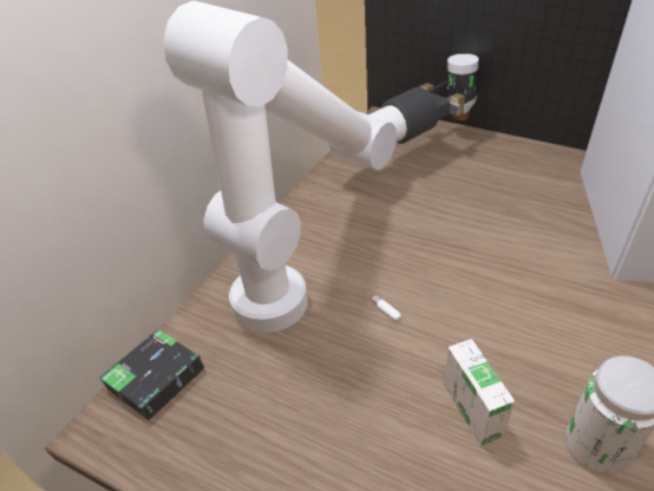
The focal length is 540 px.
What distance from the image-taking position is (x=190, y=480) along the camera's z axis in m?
0.549

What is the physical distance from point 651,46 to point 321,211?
1.636 feet

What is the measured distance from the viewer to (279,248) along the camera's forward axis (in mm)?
618

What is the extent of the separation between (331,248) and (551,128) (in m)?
0.477

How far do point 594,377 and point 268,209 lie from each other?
1.220 feet

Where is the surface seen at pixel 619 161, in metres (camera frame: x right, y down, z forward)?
(0.402, -0.116, 0.719)

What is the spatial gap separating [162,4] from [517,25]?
1.794 ft

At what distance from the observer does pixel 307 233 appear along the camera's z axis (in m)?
0.832

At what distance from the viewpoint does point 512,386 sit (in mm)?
598

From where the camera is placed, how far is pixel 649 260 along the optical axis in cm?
67.6

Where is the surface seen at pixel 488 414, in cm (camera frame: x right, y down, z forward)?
(15.8, 16.6, 50.7)

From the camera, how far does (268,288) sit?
2.169 ft

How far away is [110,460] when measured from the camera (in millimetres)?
575

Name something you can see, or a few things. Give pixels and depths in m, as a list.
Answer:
- bottle [462,79]: 0.929 m
- jar [616,413]: 0.451 m
- box [477,392]: 0.518 m

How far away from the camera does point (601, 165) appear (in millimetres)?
791
